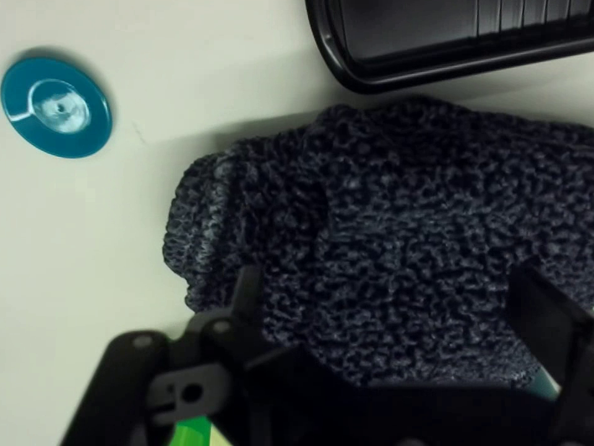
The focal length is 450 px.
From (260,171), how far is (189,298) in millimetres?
139

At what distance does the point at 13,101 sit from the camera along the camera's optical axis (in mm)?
421

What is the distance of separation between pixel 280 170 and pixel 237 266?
9.6 cm

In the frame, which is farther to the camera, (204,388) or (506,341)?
(506,341)

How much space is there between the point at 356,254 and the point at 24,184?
1.201 ft

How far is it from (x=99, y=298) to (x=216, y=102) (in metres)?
0.31

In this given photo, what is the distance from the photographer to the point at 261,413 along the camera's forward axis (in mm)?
97

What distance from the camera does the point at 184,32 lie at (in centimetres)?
39.0

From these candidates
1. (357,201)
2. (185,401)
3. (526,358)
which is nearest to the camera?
(185,401)

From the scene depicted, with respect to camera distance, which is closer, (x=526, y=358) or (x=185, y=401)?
(x=185, y=401)

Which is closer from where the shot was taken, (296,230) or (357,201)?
(357,201)

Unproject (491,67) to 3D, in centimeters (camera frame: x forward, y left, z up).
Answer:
(36.6, -15.6, 12.5)

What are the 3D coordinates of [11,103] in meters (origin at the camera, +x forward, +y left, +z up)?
(0.422, 0.265, 0.111)

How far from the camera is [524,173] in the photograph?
1.045ft

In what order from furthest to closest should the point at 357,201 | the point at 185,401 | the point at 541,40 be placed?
the point at 541,40 → the point at 357,201 → the point at 185,401

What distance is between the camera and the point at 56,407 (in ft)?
2.32

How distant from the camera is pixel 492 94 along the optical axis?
15.92 inches

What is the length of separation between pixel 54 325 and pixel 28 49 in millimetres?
360

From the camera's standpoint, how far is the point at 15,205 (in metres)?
0.50

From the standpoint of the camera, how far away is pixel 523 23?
36.7 centimetres

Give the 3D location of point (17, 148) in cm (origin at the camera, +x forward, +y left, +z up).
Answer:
(45.8, 28.2, 7.5)

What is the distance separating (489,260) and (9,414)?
762mm

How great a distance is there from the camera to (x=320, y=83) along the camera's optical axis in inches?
16.10
